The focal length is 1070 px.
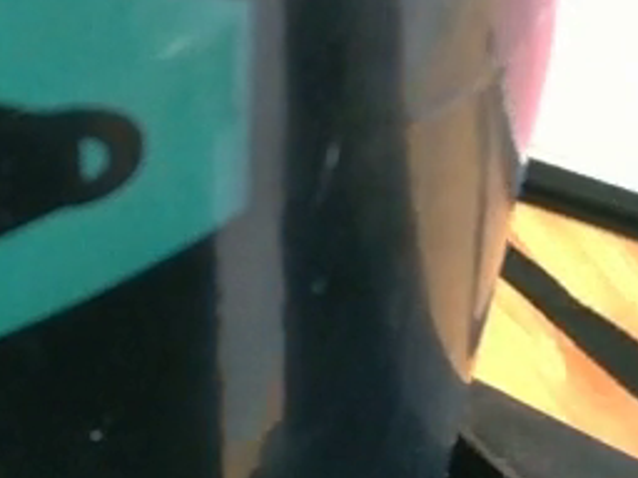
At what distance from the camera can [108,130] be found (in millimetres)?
50

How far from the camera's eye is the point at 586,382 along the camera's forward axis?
0.36 metres

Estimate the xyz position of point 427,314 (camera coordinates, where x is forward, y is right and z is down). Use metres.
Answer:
(0.070, 0.006, 0.005)

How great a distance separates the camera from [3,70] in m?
0.05

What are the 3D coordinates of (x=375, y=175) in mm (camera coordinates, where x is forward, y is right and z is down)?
(60, 3, -4)

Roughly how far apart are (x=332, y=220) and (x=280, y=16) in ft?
0.04

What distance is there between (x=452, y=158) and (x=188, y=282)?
1.8 cm

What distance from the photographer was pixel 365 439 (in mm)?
71

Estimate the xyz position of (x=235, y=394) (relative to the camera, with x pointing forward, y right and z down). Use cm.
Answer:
(6.1, -0.5, 0.9)

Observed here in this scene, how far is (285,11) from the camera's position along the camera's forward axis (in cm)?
5.1

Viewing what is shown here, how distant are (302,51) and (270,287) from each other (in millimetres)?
13

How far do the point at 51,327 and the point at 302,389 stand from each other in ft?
0.06

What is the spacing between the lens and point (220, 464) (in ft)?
0.21

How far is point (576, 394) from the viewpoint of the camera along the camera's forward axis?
1.187ft

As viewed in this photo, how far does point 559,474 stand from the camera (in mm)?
90

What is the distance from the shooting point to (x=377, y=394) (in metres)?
0.07

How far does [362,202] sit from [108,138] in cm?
1.6
